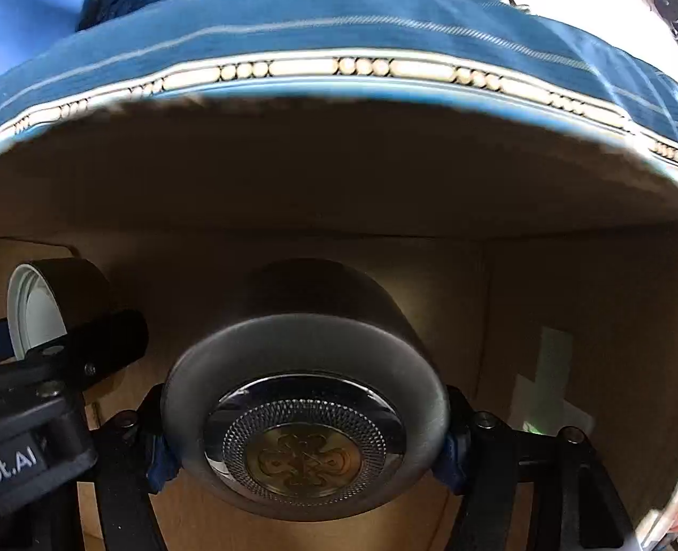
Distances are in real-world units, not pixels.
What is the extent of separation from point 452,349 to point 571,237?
69mm

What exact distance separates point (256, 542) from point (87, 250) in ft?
0.599

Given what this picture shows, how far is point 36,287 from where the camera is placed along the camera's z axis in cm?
9.7

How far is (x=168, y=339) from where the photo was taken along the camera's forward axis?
0.128 meters

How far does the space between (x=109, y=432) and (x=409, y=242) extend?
0.118 m

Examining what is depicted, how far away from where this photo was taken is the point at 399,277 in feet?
0.415

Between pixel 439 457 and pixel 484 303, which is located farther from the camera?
pixel 484 303

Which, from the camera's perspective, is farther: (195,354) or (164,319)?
(164,319)

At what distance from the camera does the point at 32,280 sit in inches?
3.76

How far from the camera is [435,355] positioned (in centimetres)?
13.0

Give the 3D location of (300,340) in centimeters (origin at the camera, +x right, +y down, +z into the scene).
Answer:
(-0.7, 1.3, 6.4)

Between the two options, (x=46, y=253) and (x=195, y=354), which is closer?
(x=195, y=354)

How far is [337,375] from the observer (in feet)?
0.212

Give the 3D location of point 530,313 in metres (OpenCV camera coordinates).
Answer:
(0.067, 0.013, 0.100)

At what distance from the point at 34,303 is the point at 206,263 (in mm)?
85

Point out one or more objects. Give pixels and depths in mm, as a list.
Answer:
- pale tape strip (548, 380): 86 mm
- dark canister (307, 385): 64 mm

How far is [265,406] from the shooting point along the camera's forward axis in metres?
0.063

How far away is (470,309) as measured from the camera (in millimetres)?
128
